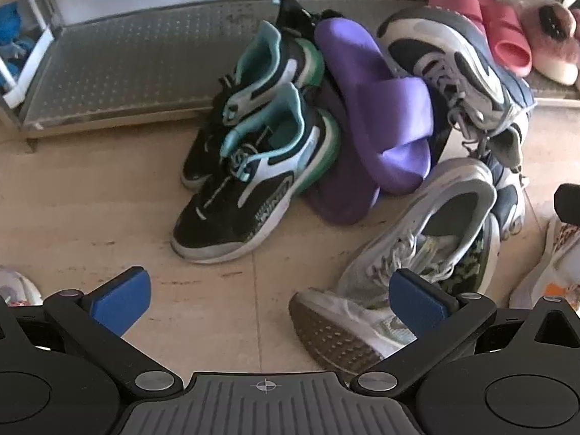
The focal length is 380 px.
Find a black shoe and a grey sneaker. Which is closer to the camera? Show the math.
Black shoe: pixel (288, 144), depth ≈ 40.9 cm
Grey sneaker: pixel (446, 212), depth ≈ 36.5 cm
Comparison: 36.5 < 40.9
Answer: grey sneaker
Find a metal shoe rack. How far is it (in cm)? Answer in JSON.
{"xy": [136, 66], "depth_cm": 61.2}
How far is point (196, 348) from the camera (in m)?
0.424
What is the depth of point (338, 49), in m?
0.450
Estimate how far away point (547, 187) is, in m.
0.527
